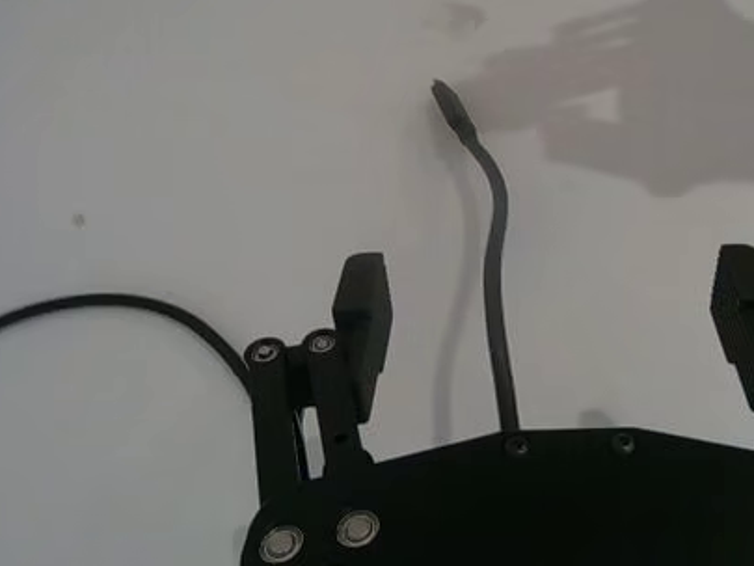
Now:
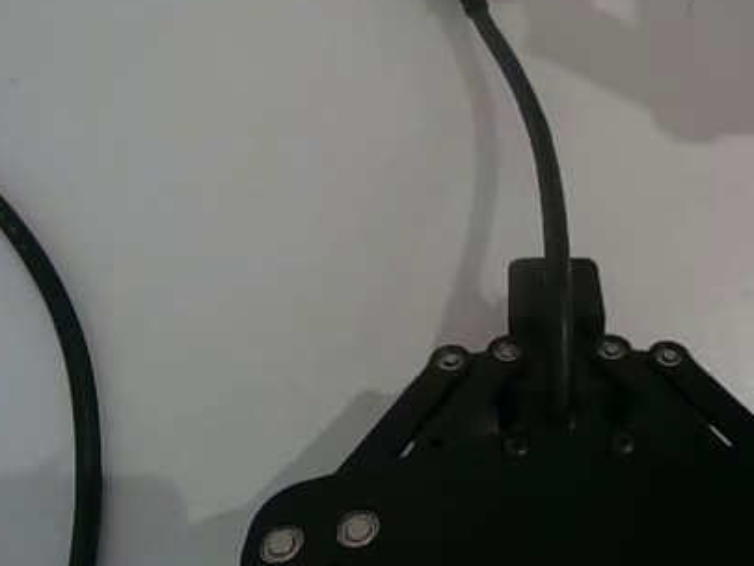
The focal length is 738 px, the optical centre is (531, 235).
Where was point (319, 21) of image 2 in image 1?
[397, 170]
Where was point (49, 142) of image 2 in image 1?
[231, 287]
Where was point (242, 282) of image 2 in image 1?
hidden
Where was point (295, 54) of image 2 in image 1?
[383, 196]
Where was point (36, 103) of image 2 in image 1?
[220, 264]
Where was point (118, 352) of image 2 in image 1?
hidden
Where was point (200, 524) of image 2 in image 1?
hidden
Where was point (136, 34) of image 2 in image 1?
[278, 205]
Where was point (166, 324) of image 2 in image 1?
hidden
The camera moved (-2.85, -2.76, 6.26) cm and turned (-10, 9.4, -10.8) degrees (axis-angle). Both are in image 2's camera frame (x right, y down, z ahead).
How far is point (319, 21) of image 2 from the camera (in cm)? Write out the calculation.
Match in image 1: (397, 170)
Lens distortion: small
Without the rotation = (397, 170) rotated by (10, -9.4, 10.8) degrees = (289, -7)
Disparity in x = 289 - 319 = -30 px
Pixels from centre = 289 - 531 = -242 px
Depth = (focal length * move right - pixels from centre * move ahead) / disparity = (738 * (-2.85) - (-242) * 6.26) / (-30) = (-2103.3 - (-1514.92)) / (-30) = -588.38 / (-30) = 19.6 cm
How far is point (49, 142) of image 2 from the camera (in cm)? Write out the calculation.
Match in image 1: (231, 287)
Lens distortion: small
Without the rotation = (231, 287) rotated by (10, -9.4, 10.8) degrees = (82, 82)
Disparity in y = 82 - 142 = -60 px
Pixels from centre = 82 - 235 = -153 px
Depth = (focal length * move down - pixels from centre * move ahead) / disparity = (738 * (-2.76) - (-153) * 6.26) / (-60) = (-2036.88 - (-957.78)) / (-60) = -1079.1 / (-60) = 18.0 cm
